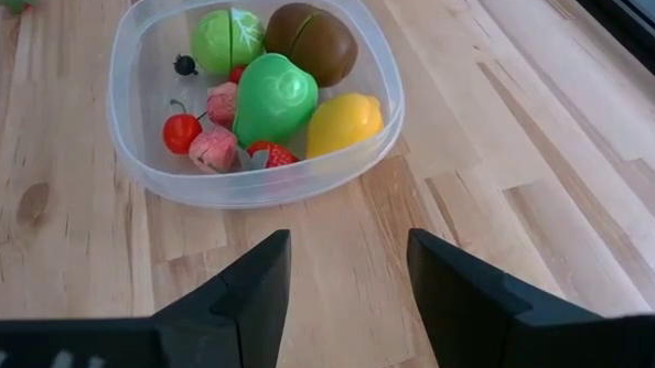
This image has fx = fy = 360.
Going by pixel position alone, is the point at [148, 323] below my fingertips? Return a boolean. true
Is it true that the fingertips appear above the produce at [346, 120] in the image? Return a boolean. false
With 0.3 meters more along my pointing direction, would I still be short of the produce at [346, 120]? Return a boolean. false
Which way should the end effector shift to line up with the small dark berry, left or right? left
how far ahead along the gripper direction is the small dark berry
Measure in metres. around 0.182 meters
